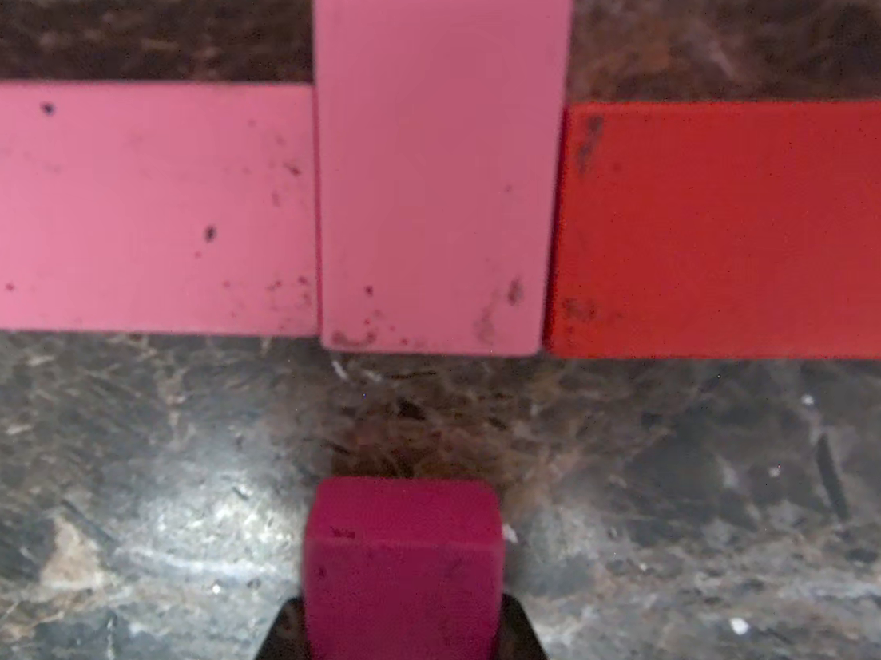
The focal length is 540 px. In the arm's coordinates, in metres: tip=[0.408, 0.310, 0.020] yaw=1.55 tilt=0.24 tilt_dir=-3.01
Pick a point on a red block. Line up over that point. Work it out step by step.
Red block: at (819, 228)
Where the gripper would land: (395, 621)
Offset right in the image ≈ 0.052 m
Offset up in the image ≈ 0.066 m
Image right, in the arm's axes = (cos(yaw), sin(yaw)) = (cos(1.55), sin(1.55)) = (0.021, 1.000)
Image up, in the arm's axes = (-sin(yaw), cos(yaw)) = (-1.000, 0.021)
Move = offset right × image right + offset up × image up = 0.052 × (0.021, 1.000) + 0.066 × (-1.000, 0.021) = (-0.065, 0.053) m
Goal = tip + move = (0.408, 0.310) + (-0.065, 0.053) = (0.343, 0.363) m
Length of the move = √((-0.065)² + 0.053²) = 0.084 m
Lined up before the move (within 0.02 m)? 0.084 ≥ 0.02, so no
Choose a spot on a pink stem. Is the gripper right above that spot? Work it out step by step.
Pink stem: at (442, 96)
Where the gripper would land: (395, 621)
Offset right in the image ≈ 0.005 m
Offset up in the image ≈ 0.079 m
Image right, in the arm's axes = (cos(yaw), sin(yaw)) = (cos(1.55), sin(1.55)) = (0.021, 1.000)
Image up, in the arm's axes = (-sin(yaw), cos(yaw)) = (-1.000, 0.021)
Move = offset right × image right + offset up × image up = 0.005 × (0.021, 1.000) + 0.079 × (-1.000, 0.021) = (-0.079, 0.007) m
Goal = tip + move = (0.408, 0.310) + (-0.079, 0.007) = (0.329, 0.317) m
Length of the move = √((-0.079)² + 0.007²) = 0.079 m
Lined up (within 0.02 m)? 0.079 ≥ 0.02, so no
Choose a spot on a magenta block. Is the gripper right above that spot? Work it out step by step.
Magenta block: at (400, 551)
Where the gripper would land: (395, 621)
Offset right in the image ≈ 0.002 m
Offset up in the image ≈ 0.022 m
Image right, in the arm's axes = (cos(yaw), sin(yaw)) = (cos(1.55), sin(1.55)) = (0.021, 1.000)
Image up, in the arm's axes = (-sin(yaw), cos(yaw)) = (-1.000, 0.021)
Move = offset right × image right + offset up × image up = 0.002 × (0.021, 1.000) + 0.022 × (-1.000, 0.021) = (-0.022, 0.002) m
Goal = tip + move = (0.408, 0.310) + (-0.022, 0.002) = (0.386, 0.312) m
Length of the move = √((-0.022)² + 0.002²) = 0.022 m
Lined up (within 0.02 m)? 0.022 ≥ 0.02, so no
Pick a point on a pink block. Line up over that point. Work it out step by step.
Pink block: at (73, 204)
Where the gripper would land: (395, 621)
Offset right in the image ≈ -0.039 m
Offset up in the image ≈ 0.067 m
Image right, in the arm's axes = (cos(yaw), sin(yaw)) = (cos(1.55), sin(1.55)) = (0.021, 1.000)
Image up, in the arm's axes = (-sin(yaw), cos(yaw)) = (-1.000, 0.021)
Move = offset right × image right + offset up × image up = -0.039 × (0.021, 1.000) + 0.067 × (-1.000, 0.021) = (-0.068, -0.038) m
Goal = tip + move = (0.408, 0.310) + (-0.068, -0.038) = (0.340, 0.272) m
Length of the move = √((-0.068)² + (-0.038)²) = 0.078 m
Lined up before the move (within 0.02 m)? 0.078 ≥ 0.02, so no
